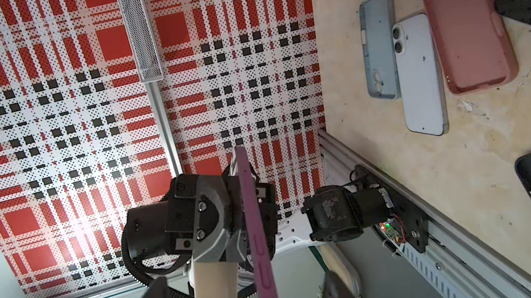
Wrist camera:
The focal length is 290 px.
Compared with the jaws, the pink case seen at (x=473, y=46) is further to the right in the image.
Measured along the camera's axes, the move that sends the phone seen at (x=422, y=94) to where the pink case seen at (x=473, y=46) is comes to 3 mm to the right, 37 mm up and 80 mm back.
